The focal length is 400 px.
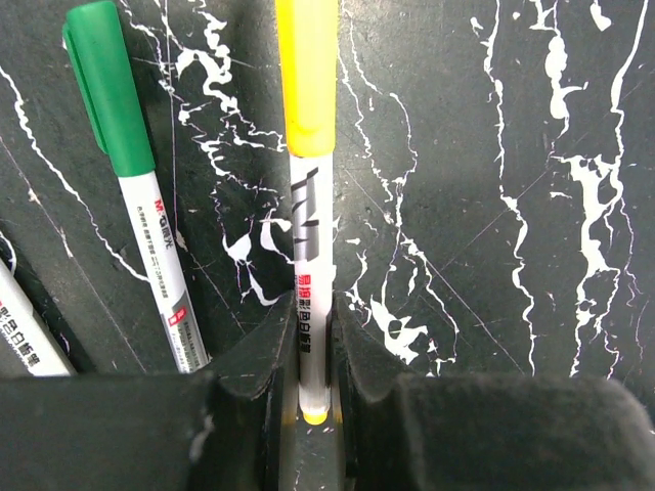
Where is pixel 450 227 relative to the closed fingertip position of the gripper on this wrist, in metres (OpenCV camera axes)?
(0.052, -0.027, 0.006)

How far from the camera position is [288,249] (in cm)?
14.1

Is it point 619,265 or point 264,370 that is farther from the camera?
point 619,265

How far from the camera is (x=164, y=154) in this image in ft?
0.391

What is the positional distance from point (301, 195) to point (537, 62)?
0.104 meters

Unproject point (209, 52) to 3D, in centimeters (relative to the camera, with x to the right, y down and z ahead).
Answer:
(-3.1, -5.5, 11.2)

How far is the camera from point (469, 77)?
133 mm

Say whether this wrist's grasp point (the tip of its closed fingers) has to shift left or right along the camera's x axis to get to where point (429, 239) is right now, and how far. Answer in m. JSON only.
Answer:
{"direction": "right", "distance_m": 0.044}

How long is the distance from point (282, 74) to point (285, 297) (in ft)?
0.255

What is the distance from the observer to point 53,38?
0.334ft

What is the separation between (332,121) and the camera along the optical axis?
8.5 centimetres

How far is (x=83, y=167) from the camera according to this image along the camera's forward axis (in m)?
0.115

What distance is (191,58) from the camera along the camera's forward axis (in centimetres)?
11.1

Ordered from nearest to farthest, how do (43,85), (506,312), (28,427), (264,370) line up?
1. (28,427)
2. (264,370)
3. (43,85)
4. (506,312)

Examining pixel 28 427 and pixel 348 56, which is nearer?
pixel 28 427

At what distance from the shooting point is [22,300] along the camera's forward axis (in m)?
0.120

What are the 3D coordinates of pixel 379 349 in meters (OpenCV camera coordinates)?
(0.013, 0.023, 0.091)

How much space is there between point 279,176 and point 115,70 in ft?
0.176

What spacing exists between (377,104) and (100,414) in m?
0.119

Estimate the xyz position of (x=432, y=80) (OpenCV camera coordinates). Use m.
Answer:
(0.037, -0.055, 0.130)

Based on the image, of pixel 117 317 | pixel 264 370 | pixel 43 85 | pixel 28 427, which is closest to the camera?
pixel 28 427

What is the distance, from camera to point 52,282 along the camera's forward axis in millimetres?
126

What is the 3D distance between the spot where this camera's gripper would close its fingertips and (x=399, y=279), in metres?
0.035

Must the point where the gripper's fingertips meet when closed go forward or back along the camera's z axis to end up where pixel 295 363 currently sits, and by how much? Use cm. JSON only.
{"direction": "back", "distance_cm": 2.7}

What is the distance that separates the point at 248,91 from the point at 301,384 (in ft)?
0.296

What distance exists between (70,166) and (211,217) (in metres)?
0.042

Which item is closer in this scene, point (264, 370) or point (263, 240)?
point (264, 370)
